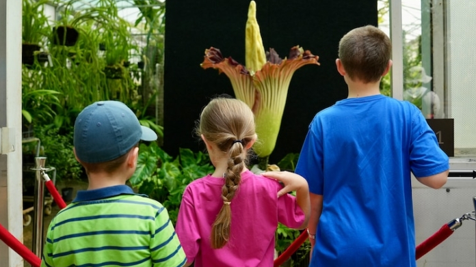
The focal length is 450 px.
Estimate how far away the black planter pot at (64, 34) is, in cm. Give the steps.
Endpoints: (53, 35), (78, 35)
Actual span ~ 25.0 cm
Span in the image = 78 - 53 = 25 px
Depth = focal length * actual span / span in the image = 450 * 25.0 / 25 = 450.0 cm
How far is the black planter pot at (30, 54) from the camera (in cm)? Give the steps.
Endpoints: (30, 43), (30, 65)
Actual span ~ 17.8 cm
Span in the image = 65 - 43 = 22 px
Depth = focal length * actual span / span in the image = 450 * 17.8 / 22 = 364.1 cm
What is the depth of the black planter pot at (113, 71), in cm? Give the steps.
Endpoints: (104, 72), (123, 72)
Actual span ~ 20.2 cm
Span in the image = 123 - 104 = 19 px
Depth = focal length * actual span / span in the image = 450 * 20.2 / 19 = 478.4 cm
